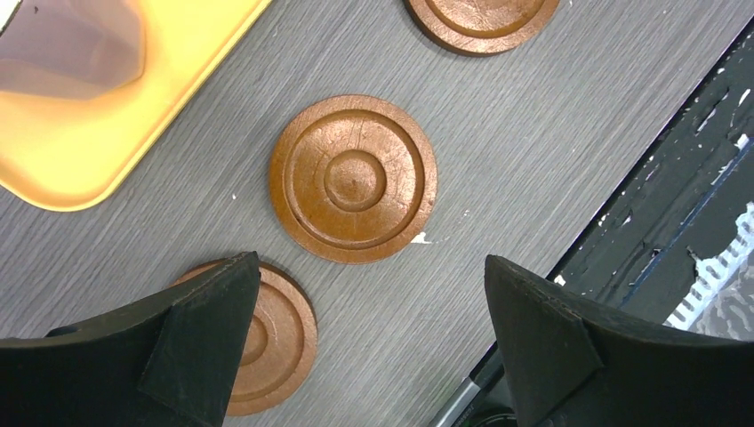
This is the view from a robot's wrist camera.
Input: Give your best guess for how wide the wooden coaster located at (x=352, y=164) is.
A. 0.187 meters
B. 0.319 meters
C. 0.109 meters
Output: C
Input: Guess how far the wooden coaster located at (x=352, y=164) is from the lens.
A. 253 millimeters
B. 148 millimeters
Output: A
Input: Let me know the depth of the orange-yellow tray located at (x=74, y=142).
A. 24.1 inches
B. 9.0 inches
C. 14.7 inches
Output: B
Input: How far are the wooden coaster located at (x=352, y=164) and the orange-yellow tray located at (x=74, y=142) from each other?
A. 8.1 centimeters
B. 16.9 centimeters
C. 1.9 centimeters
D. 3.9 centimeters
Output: B
